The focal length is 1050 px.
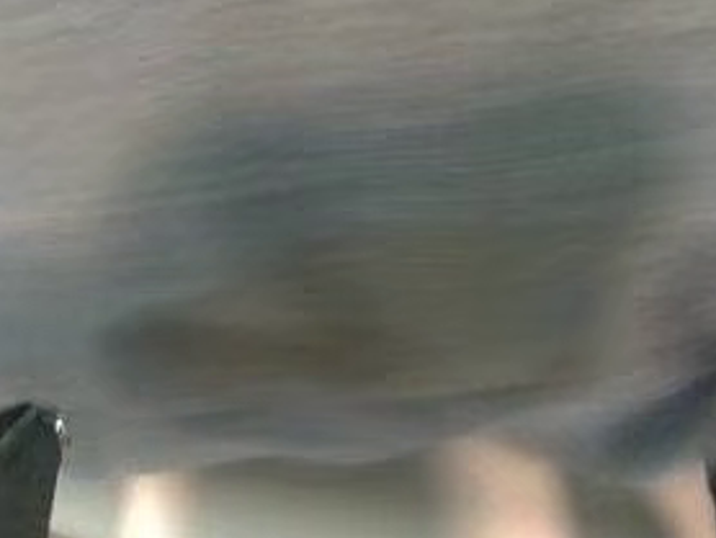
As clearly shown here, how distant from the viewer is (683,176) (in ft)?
0.292

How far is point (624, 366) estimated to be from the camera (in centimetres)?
10.5

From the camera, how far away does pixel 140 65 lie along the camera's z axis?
10.5 centimetres

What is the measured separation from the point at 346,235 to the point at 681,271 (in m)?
0.030

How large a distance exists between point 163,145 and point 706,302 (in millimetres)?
55

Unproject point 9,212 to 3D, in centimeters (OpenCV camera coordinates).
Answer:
(-3.7, -0.6, 11.0)

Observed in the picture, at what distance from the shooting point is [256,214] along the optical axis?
0.107 metres

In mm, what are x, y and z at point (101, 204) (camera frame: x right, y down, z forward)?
(-27, -7, 111)

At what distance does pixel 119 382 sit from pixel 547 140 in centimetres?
6.0

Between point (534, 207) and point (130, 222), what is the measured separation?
45 millimetres

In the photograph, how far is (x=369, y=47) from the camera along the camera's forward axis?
95 mm

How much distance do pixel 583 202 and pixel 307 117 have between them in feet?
0.091

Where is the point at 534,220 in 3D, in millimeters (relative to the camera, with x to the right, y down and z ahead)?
(15, -4, 89)

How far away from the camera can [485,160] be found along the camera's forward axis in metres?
0.089

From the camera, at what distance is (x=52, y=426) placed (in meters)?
0.108

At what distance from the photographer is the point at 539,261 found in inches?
3.58

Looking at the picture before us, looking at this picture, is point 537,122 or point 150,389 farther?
point 150,389

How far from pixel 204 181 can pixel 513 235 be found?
0.035 metres

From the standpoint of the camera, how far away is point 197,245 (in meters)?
0.112
